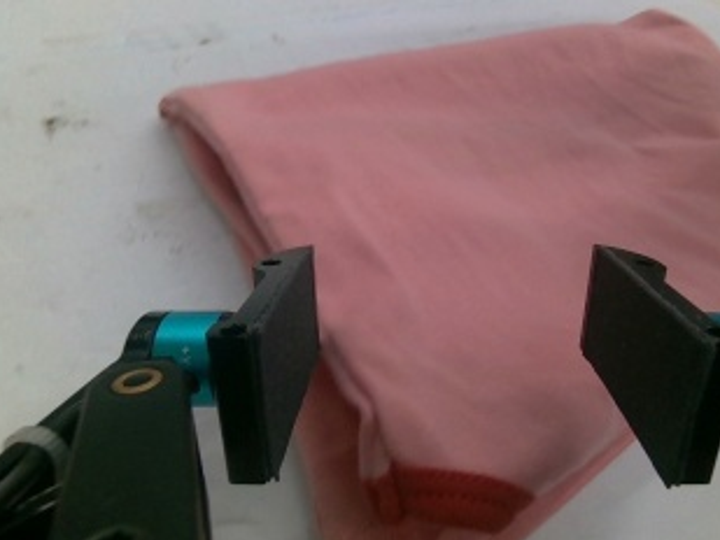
**Depth estimate for the red stitched hem @ 450,494, please. Measure in inches. No need to be exact. Digits only.**
4

**Does the red stitched hem @ 450,494 measure less than 0.9 inches from side to side?**
Yes.

